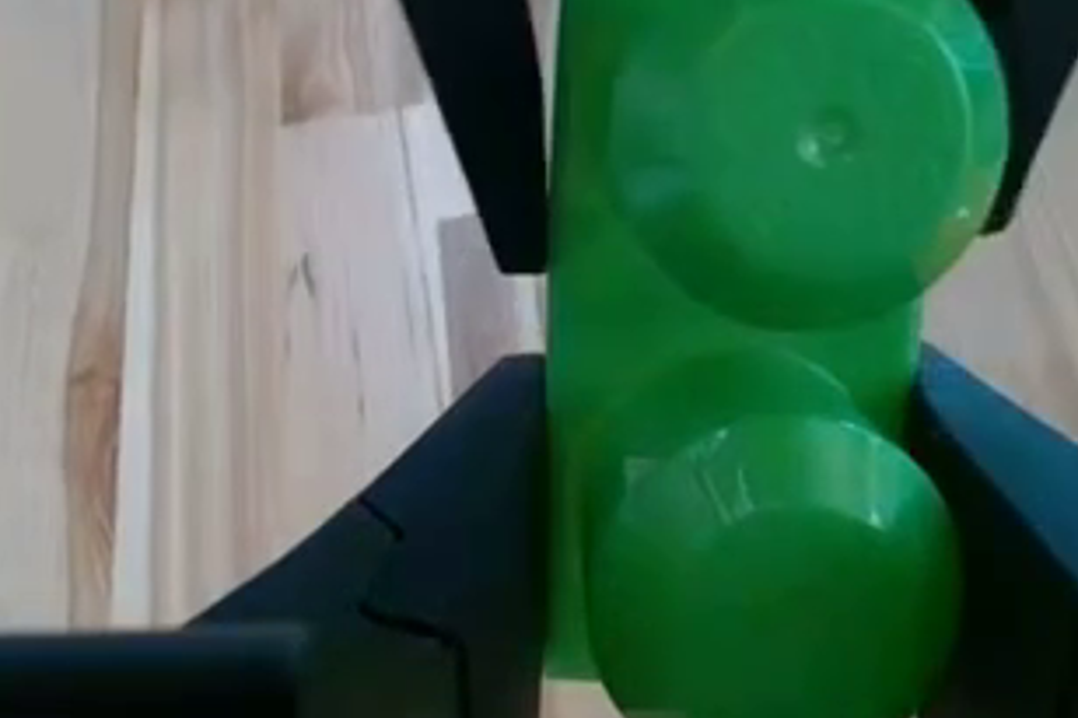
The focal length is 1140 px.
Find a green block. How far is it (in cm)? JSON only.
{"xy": [778, 145], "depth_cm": 8.1}
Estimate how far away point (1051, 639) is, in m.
0.063
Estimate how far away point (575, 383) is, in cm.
9.3
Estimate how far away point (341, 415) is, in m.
0.297
